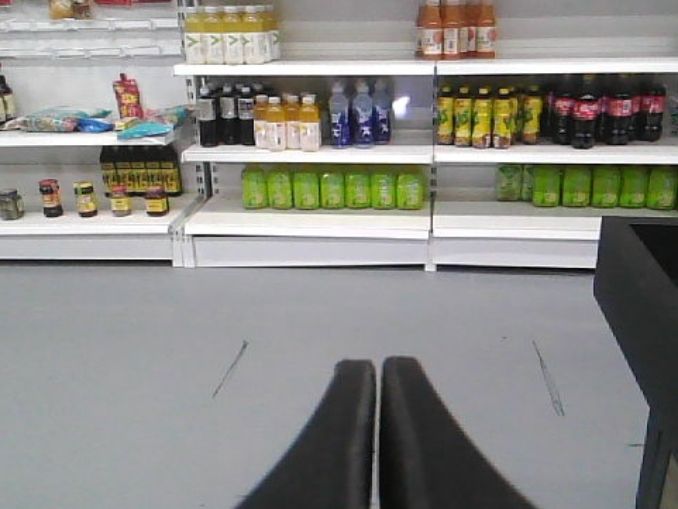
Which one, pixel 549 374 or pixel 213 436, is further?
pixel 549 374

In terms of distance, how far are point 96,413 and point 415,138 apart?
143.6 cm

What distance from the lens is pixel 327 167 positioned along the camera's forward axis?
2538mm

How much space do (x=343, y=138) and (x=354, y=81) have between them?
9.38 inches

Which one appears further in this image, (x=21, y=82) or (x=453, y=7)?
(x=21, y=82)

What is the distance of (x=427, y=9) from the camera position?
2.309 metres

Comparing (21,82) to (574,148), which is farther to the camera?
(21,82)

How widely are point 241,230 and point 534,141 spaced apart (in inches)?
42.14

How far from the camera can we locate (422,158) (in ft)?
7.699

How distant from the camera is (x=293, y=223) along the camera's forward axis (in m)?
2.496

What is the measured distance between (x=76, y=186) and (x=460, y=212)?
138.0 centimetres

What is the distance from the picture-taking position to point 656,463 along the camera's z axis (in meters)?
0.800

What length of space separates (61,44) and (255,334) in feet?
4.712

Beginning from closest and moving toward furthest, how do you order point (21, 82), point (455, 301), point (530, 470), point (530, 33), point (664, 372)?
point (664, 372)
point (530, 470)
point (455, 301)
point (530, 33)
point (21, 82)

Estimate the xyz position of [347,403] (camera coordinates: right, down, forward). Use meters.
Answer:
(0.001, 0.021, 0.099)

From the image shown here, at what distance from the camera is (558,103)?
232.0 centimetres

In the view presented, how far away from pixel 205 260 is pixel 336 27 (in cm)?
96.8

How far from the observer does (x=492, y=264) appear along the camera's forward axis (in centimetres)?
239.3

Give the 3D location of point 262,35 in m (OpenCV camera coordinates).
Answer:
(-0.253, -0.726, 2.317)

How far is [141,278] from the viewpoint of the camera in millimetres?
2471

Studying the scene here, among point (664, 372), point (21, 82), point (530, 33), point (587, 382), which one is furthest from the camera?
point (21, 82)

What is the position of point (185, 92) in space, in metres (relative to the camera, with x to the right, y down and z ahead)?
(-0.594, -0.628, 2.722)

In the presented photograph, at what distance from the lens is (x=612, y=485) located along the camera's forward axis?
4.690ft
